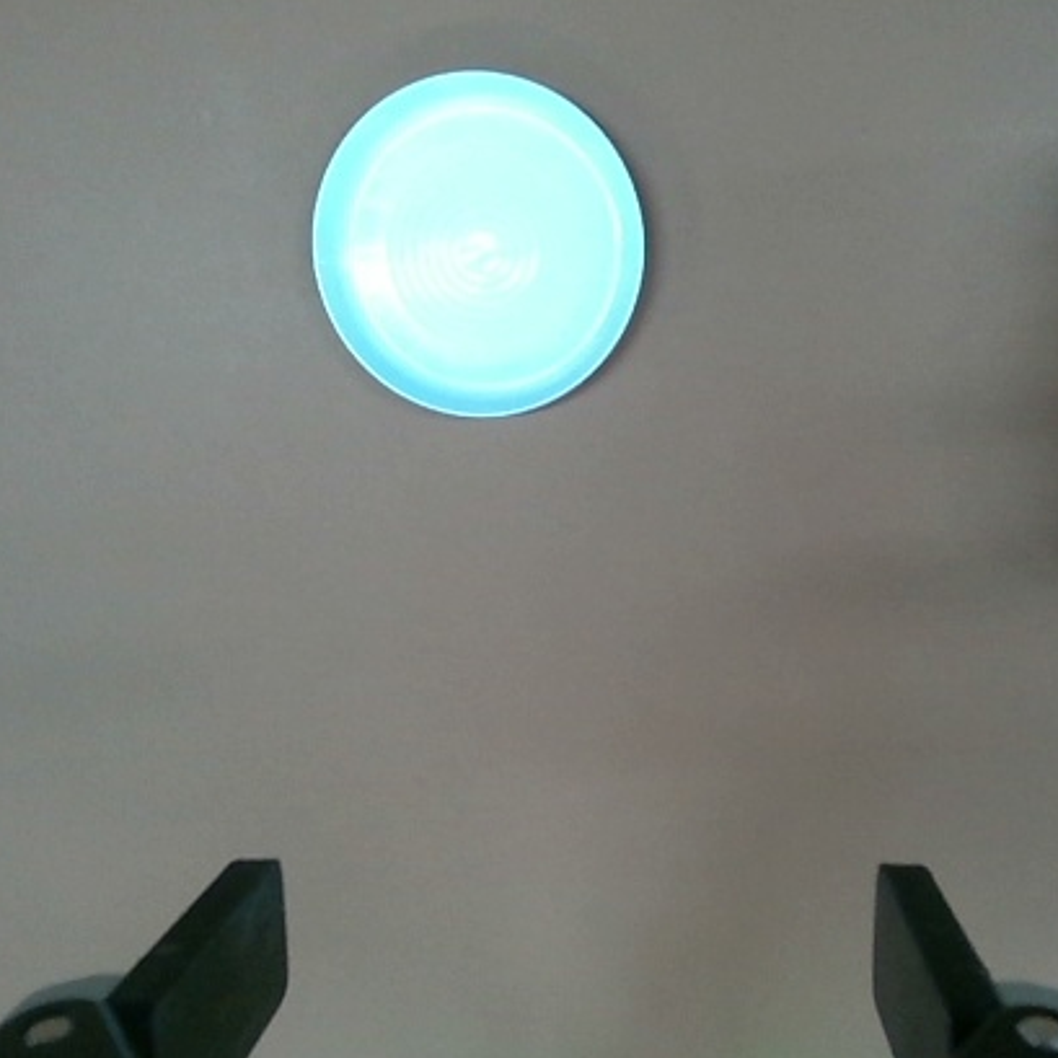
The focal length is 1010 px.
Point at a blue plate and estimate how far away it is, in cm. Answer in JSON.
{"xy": [474, 218], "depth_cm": 56.2}
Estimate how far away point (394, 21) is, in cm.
54.7
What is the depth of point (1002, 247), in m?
0.561
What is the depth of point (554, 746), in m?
0.633
